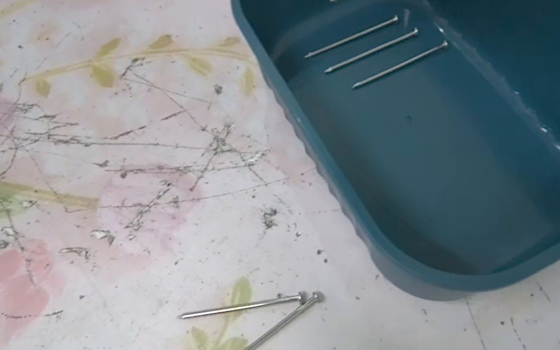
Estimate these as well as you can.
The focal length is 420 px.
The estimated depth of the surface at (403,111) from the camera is 29.8 centimeters.
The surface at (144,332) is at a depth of 24.3 centimeters.
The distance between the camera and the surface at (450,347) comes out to 21.8 centimeters.
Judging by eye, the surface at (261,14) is 30.9 centimeters from the camera.
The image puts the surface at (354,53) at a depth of 32.9 centimeters.
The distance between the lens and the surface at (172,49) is 35.7 centimeters.
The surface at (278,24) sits 32.6 centimeters from the camera.
